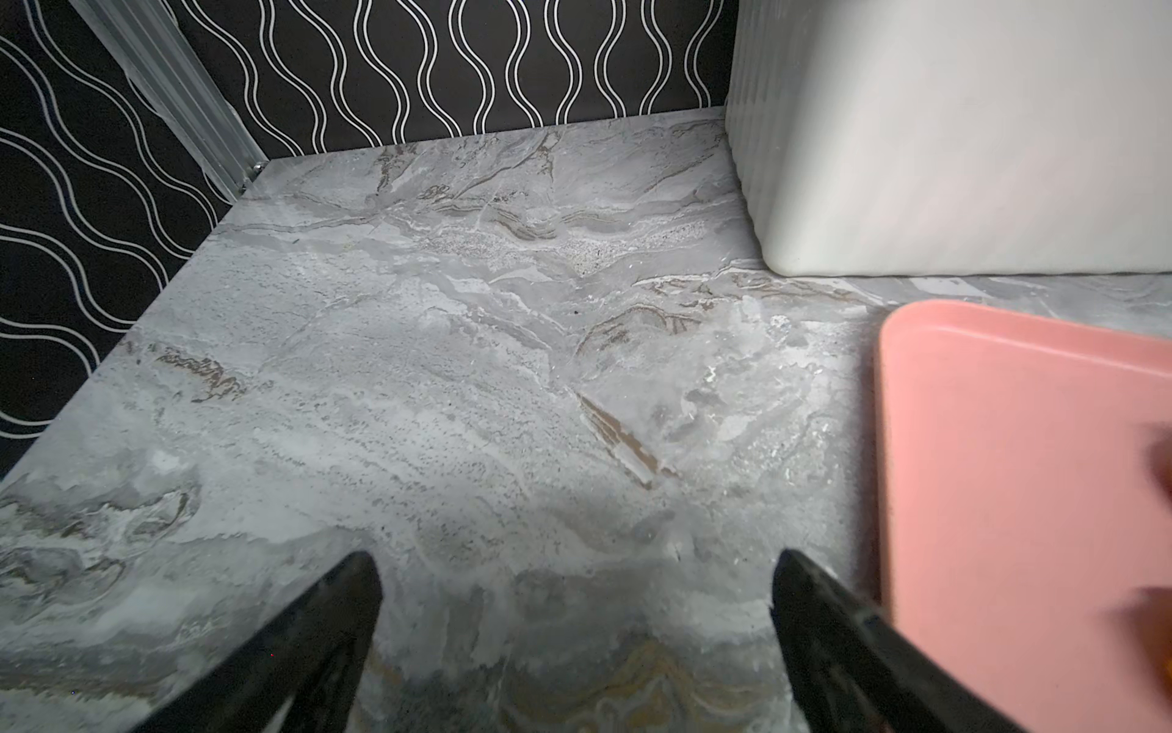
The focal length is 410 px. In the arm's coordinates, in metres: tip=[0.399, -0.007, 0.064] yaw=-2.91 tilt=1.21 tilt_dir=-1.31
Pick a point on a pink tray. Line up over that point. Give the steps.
Pink tray: pixel (1027, 408)
Where the gripper would land: (590, 628)
Error right in the picture ~ 0.177 m
Error up in the picture ~ 0.064 m
Picture right, in the arm's axes = (cos(yaw), sin(yaw)) = (cos(-2.91), sin(-2.91)) = (-0.973, -0.230)
Picture up, in the arm's axes = (-sin(yaw), cos(yaw)) = (0.230, -0.973)
Move = error right * picture right + error up * picture up = 0.177 * (-0.973, -0.230) + 0.064 * (0.230, -0.973) = (-0.158, -0.103) m
Goal = tip + move = (0.399, -0.007) + (-0.158, -0.103) = (0.241, -0.110) m
Distance to move = sqrt((-0.158)**2 + (-0.103)**2) = 0.189 m
Lined up before moving (within 0.02 m)? 0.189 >= 0.02, so no
